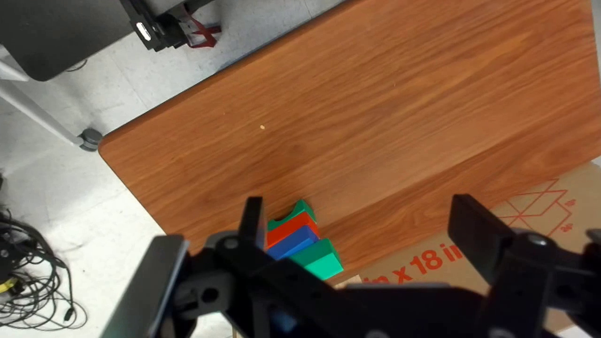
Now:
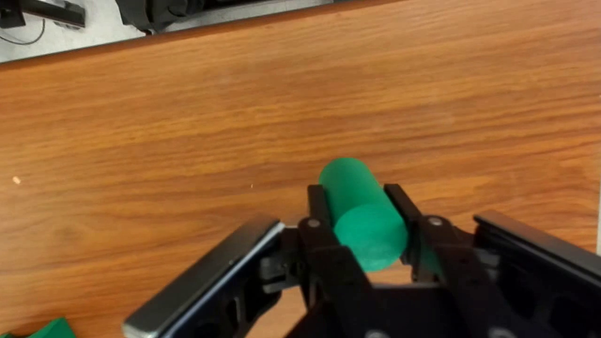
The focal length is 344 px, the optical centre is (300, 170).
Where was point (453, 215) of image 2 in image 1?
[513, 61]
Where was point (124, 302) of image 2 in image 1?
[334, 178]
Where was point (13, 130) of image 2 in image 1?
[258, 98]
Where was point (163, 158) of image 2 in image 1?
[342, 86]
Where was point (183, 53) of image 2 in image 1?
[343, 20]
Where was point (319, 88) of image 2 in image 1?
[422, 13]
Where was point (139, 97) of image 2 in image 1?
[323, 54]
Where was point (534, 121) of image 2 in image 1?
out of view
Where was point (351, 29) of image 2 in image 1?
out of view
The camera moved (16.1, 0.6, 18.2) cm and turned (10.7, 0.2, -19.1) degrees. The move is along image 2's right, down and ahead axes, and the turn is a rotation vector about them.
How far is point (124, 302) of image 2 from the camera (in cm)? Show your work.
Same point in image 1: (334, 178)
Lens distortion: small
Without the rotation = (334, 178) rotated by (-10.7, -0.2, 19.1) degrees = (318, 253)
Parallax in x = 318 - 124 = 194 px
Pixels from centre = 318 - 300 = 18 px
Depth = (focal length × move right - pixels from centre × move ahead) / parallax = (344 × 16.1 - 18 × 18.2) / 194 = (5538.4 - 327.6) / 194 = 5210.8 / 194 = 26.9 cm
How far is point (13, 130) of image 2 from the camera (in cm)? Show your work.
Same point in image 1: (258, 98)
Lens distortion: small
Without the rotation = (258, 98) rotated by (-10.7, -0.2, 19.1) degrees = (273, 152)
Parallax in x = 273 - 13 = 260 px
Pixels from centre = 273 - 300 = -27 px
Depth = (focal length × move right - pixels from centre × move ahead) / parallax = (344 × 16.1 - (-27) × 18.2) / 260 = (5538.4 - (-491.4)) / 260 = 6029.8 / 260 = 23.2 cm
